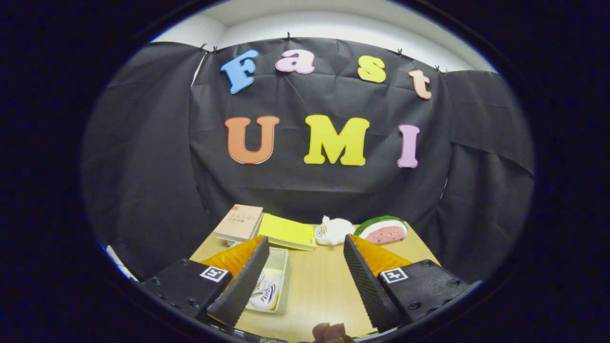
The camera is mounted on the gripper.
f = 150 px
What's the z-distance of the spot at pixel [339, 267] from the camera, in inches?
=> about 18.2in
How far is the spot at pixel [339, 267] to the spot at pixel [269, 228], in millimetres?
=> about 320mm
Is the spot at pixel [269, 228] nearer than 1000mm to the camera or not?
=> yes
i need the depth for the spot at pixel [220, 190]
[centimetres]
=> about 82.6cm
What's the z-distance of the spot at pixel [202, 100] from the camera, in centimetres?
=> about 67.3cm
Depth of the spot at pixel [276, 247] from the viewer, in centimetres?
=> about 55.3cm
